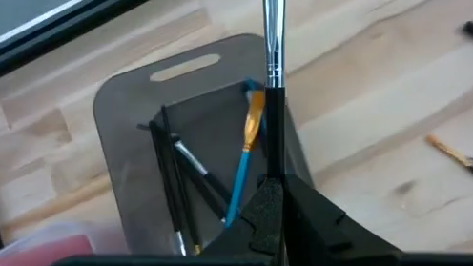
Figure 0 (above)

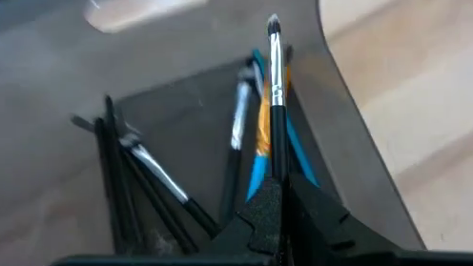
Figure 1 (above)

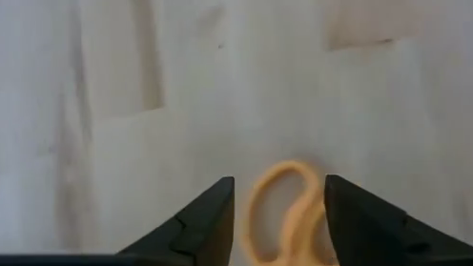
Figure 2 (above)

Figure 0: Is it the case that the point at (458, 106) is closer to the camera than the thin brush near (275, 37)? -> No
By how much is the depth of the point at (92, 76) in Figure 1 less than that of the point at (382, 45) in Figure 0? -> 0.082 meters
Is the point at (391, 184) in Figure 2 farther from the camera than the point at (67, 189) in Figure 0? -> No
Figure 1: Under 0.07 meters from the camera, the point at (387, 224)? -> No
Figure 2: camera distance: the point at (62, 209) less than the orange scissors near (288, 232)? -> No
